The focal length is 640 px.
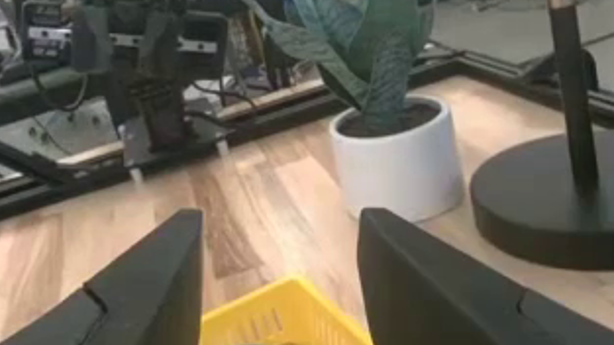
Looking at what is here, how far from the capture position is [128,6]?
1.832ft

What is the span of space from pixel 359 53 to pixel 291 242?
16.2cm

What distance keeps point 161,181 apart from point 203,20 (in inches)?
8.54

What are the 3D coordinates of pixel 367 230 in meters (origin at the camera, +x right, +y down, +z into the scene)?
(0.009, 0.009, 0.104)

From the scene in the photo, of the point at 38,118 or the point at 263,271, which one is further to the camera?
the point at 38,118

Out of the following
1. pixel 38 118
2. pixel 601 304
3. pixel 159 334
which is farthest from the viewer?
pixel 38 118

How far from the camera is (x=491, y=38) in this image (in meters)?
3.350

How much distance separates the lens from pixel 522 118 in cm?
64.6

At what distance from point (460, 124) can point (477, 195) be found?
0.693ft

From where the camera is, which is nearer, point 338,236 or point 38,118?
point 338,236

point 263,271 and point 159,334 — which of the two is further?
point 263,271

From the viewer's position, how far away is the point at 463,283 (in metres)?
0.081

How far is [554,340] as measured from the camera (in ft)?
0.224

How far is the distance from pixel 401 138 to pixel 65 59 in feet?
0.983

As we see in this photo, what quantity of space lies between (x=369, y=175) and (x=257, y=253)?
0.360 feet

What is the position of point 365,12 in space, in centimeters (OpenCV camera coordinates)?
(4.1, -11.3, 45.4)

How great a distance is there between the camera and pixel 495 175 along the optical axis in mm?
491

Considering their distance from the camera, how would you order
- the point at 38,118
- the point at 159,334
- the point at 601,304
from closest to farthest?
1. the point at 159,334
2. the point at 601,304
3. the point at 38,118

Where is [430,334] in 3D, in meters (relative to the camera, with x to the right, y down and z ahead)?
(0.015, 0.020, 0.083)

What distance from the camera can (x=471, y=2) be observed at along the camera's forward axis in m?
4.220

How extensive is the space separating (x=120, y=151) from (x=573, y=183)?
0.523 meters

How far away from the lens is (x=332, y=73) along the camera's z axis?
503mm

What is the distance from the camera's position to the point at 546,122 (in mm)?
630
